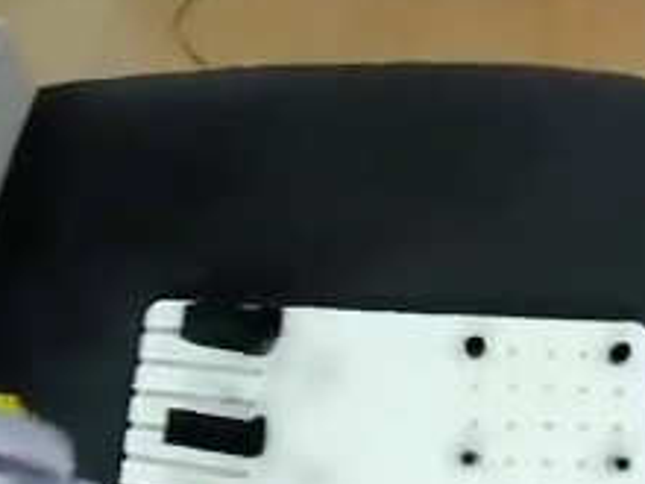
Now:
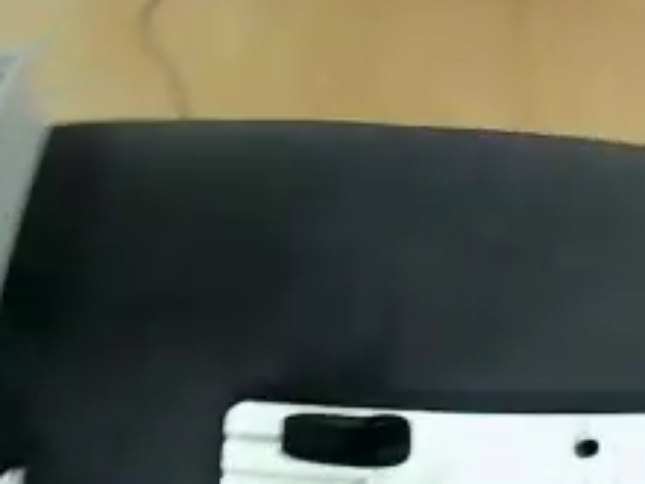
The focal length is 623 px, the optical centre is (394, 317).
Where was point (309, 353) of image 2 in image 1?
[232, 264]
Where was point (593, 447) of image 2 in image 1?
[480, 345]
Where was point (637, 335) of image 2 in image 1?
[540, 239]
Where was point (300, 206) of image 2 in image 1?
[232, 138]
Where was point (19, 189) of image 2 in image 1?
[9, 141]
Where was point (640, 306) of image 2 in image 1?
[545, 212]
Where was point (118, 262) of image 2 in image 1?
[81, 194]
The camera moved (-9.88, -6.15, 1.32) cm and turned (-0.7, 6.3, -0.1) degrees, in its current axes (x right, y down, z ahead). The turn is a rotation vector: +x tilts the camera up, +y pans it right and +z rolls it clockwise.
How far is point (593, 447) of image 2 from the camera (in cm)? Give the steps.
Same point in image 1: (480, 345)
Lens distortion: too large to triangulate
Depth by eye ≈ 31.6 cm
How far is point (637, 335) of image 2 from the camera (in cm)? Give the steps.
Same point in image 1: (540, 239)
Lens distortion: too large to triangulate
Depth by eye ≈ 35.2 cm
